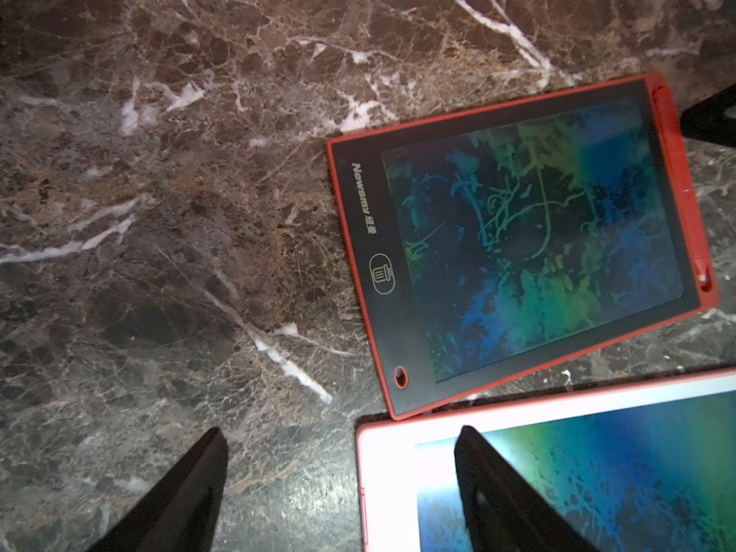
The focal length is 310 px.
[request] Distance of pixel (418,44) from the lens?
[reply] approx. 17.7 cm
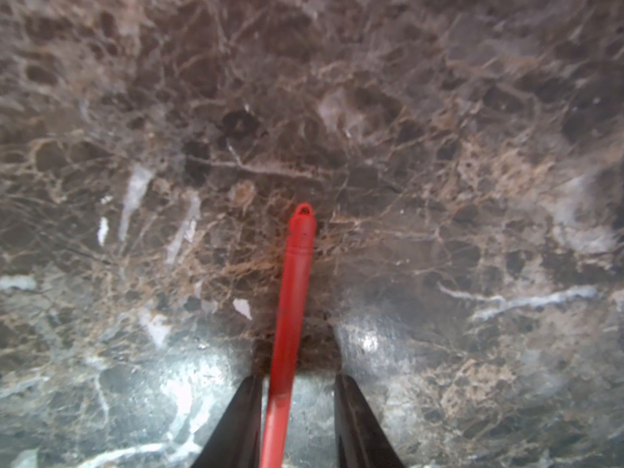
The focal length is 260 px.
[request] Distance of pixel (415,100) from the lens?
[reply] approx. 8.3 cm
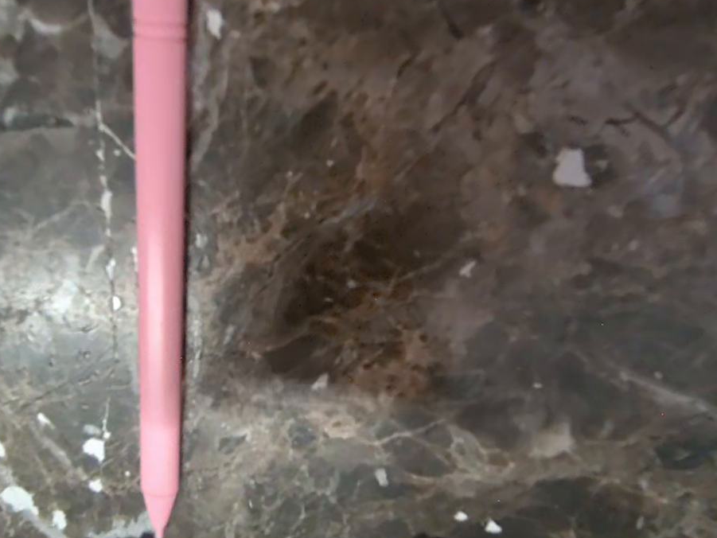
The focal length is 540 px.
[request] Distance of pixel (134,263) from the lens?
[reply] approx. 10.2 cm
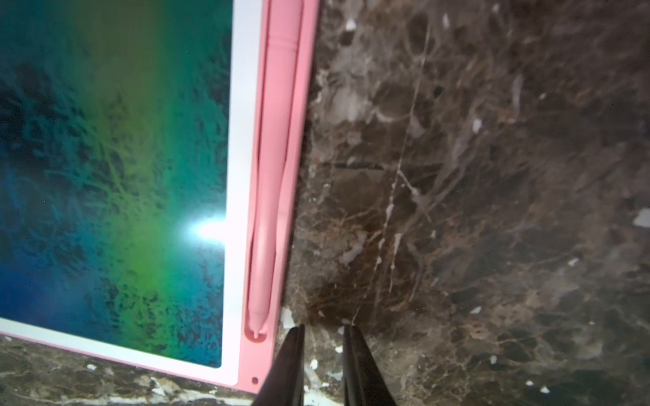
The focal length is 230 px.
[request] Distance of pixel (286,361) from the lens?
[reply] approx. 7.2 cm
